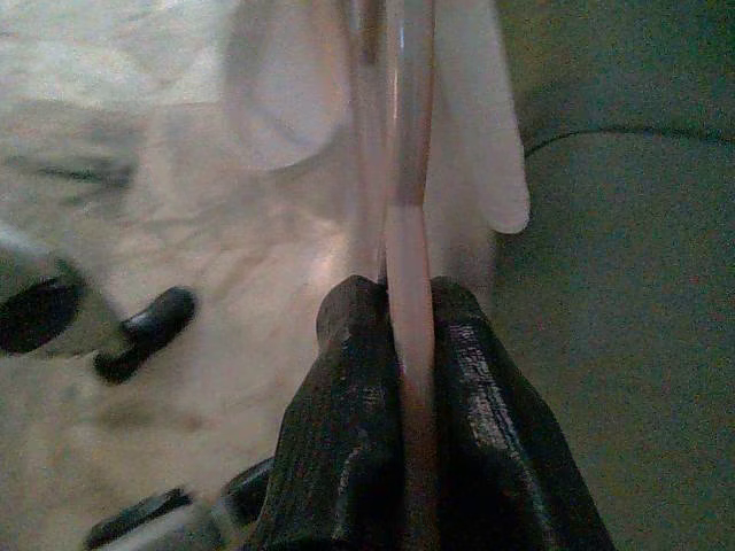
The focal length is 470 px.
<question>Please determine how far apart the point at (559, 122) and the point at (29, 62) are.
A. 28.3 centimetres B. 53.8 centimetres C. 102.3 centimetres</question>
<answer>C</answer>
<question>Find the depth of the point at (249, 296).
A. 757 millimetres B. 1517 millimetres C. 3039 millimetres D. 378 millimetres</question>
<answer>A</answer>
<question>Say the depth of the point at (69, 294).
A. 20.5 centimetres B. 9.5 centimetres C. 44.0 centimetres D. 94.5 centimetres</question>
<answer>C</answer>
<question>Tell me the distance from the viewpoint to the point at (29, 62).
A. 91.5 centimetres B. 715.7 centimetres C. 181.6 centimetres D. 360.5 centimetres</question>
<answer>A</answer>
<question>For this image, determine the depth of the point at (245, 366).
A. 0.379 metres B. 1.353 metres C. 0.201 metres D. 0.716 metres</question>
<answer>D</answer>
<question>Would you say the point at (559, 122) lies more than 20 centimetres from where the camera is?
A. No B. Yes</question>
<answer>B</answer>
